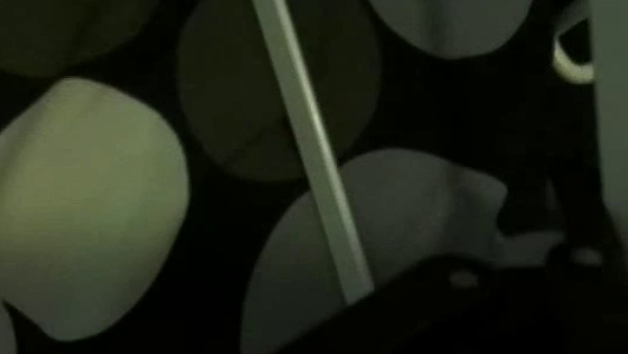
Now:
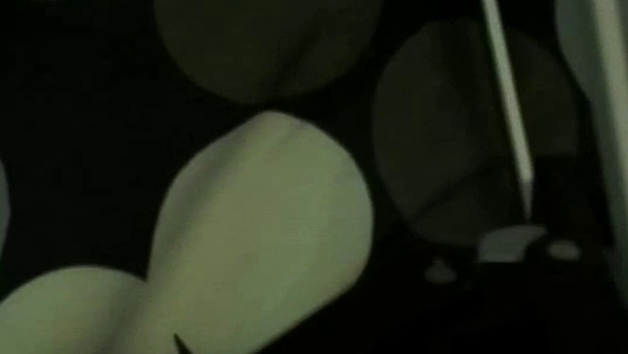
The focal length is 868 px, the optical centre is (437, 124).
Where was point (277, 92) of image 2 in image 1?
[71, 60]
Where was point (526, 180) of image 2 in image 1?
[325, 115]
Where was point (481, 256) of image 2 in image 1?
on the gripper
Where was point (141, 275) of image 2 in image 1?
out of view
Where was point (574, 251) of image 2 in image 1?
on the gripper
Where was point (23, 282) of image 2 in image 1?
out of view
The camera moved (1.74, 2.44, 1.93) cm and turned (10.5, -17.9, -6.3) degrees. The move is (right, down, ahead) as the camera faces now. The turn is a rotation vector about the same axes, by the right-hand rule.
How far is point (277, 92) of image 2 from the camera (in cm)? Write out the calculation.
Same point in image 1: (71, 60)
Lens distortion: small
Corrected for the turn = (71, 60) rotated by (-10.5, 17.9, 6.3) degrees = (362, 197)
Parallax in y = 197 - 92 = 105 px
Pixels from centre = 197 - 124 = 73 px
Depth = (focal length * move down - pixels from centre * move ahead) / parallax = (868 * 2.44 - 73 * 1.93) / 105 = (2117.92 - 140.89) / 105 = 1977.03 / 105 = 18.8 cm
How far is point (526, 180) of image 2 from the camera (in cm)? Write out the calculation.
Same point in image 1: (325, 115)
Lens distortion: small
Corrected for the turn = (325, 115) rotated by (-10.5, 17.9, 6.3) degrees = (592, 280)
Parallax in y = 280 - 180 = 100 px
Pixels from centre = 280 - 124 = 156 px
Depth = (focal length * move down - pixels from centre * move ahead) / parallax = (868 * 2.44 - 156 * 1.93) / 100 = (2117.92 - 301.08) / 100 = 1816.84 / 100 = 18.2 cm
